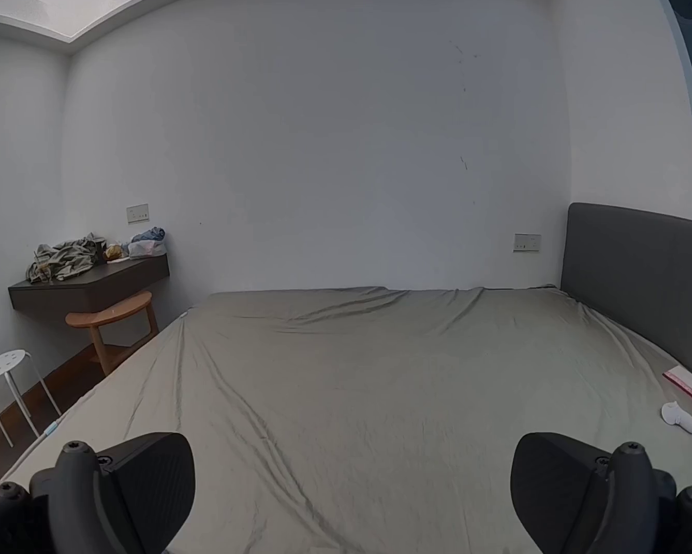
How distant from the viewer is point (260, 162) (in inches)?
53.95

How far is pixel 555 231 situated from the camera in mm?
1387

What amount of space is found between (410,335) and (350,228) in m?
0.650

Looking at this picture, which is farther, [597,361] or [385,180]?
[385,180]

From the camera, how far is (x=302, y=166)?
1368 mm

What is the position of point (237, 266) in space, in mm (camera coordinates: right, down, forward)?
(-582, -59, 1514)

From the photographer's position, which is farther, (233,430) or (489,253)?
(489,253)

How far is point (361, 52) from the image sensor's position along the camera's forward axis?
3.960 feet

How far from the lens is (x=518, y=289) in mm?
1466

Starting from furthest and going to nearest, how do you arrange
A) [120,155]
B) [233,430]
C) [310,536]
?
[120,155], [233,430], [310,536]

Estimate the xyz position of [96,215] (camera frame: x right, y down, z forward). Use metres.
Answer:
(-1.625, -0.424, 1.449)

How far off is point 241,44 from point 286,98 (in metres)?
0.451

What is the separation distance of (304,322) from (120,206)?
139.3cm

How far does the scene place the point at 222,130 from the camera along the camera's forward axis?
4.360 ft

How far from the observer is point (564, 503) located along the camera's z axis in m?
0.048

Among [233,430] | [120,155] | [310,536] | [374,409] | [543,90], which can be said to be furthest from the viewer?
[120,155]

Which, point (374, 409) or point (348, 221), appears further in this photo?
point (348, 221)

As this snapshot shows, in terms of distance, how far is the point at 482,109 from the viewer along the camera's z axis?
1.250 m

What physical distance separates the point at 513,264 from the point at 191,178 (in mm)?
1797

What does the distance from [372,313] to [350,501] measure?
2.777ft

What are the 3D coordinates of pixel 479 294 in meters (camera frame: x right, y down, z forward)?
(0.672, 0.084, 1.388)

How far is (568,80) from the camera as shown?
1.118 metres

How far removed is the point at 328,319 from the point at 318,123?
929 mm
